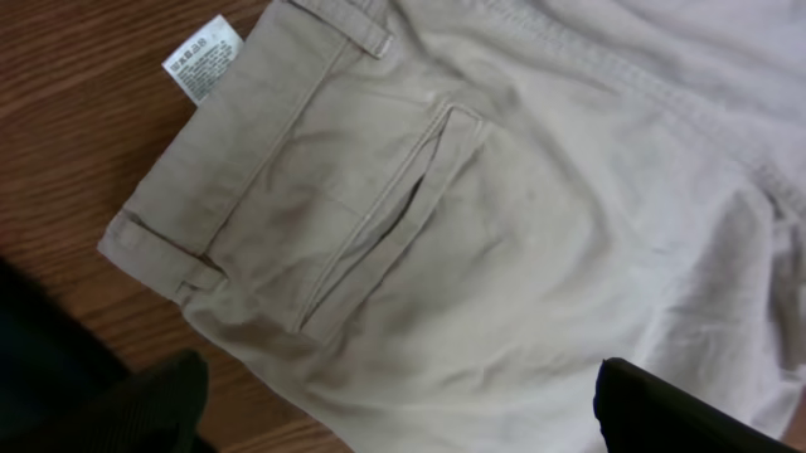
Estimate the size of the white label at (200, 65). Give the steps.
Physical span ≈ 3.7 cm
Edge pixels: (179, 84), (236, 34)
Span in pixels = √((236 - 179)² + (84 - 34)²) = 76 px
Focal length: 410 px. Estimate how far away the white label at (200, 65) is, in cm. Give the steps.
Depth = focal length × physical span / span in pixels = 410 × 3.7 / 76 = 20.0 cm
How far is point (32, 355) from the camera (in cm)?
20.2
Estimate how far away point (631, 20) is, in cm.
20.7
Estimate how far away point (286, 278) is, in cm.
22.4
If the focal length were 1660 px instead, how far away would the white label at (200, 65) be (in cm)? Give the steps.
Depth = focal length × physical span / span in pixels = 1660 × 3.7 / 76 = 80.8 cm
